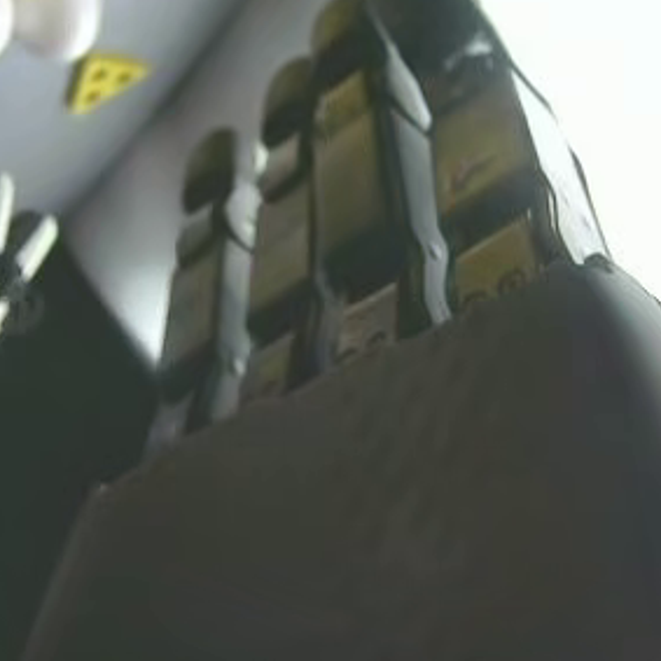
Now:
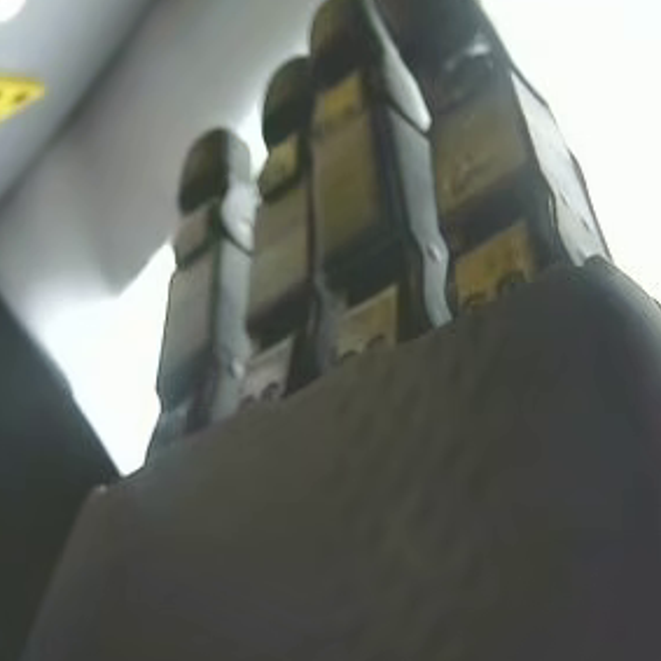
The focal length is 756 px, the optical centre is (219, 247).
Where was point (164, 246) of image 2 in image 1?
hidden
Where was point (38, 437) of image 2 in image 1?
[126, 420]
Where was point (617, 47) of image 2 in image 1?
out of view
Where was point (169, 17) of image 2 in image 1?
out of view
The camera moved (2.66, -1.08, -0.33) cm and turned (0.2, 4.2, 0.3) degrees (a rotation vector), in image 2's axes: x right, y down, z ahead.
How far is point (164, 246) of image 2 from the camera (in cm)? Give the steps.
Same point in image 1: hidden, so can't triangulate
Estimated depth ≈ 48.8 cm
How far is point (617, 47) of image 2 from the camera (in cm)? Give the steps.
Same point in image 1: out of view, so can't triangulate
Estimated depth ≈ 30.7 cm
